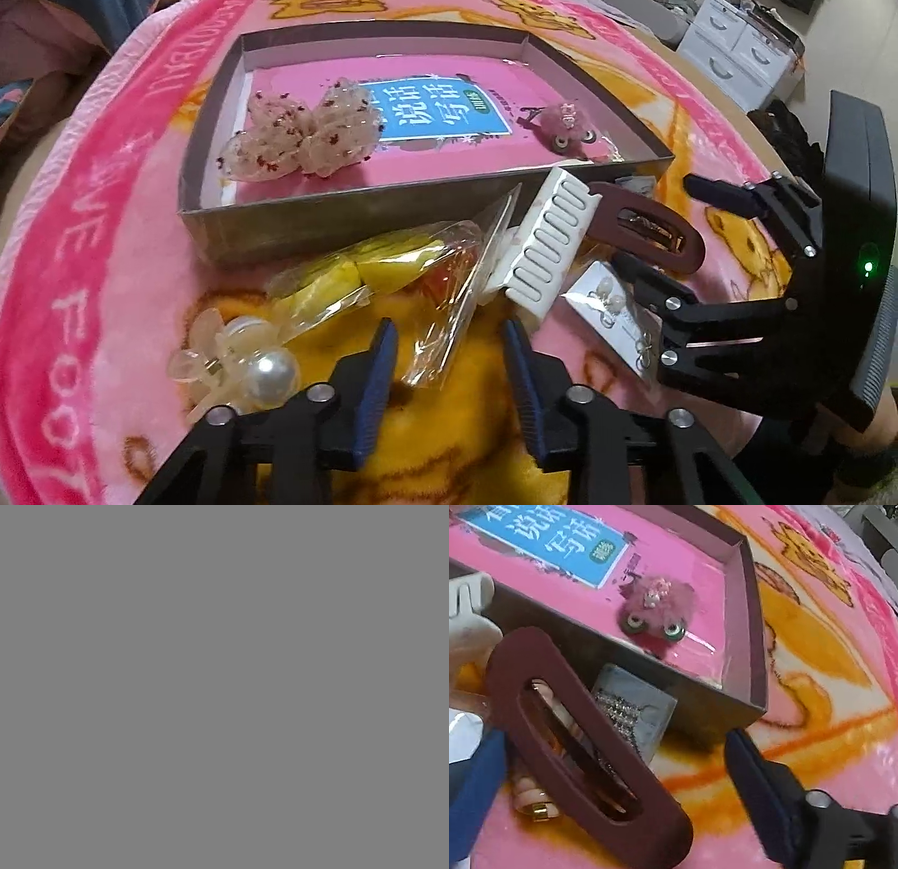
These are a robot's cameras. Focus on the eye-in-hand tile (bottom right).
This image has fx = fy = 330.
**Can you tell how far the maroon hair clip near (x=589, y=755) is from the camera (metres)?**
0.109

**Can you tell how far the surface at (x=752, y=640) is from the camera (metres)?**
0.201

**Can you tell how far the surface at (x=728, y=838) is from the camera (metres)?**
0.150

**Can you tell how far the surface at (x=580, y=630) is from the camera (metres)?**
0.125

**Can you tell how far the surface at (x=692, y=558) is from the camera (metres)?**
0.291

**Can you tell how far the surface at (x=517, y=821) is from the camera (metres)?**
0.106

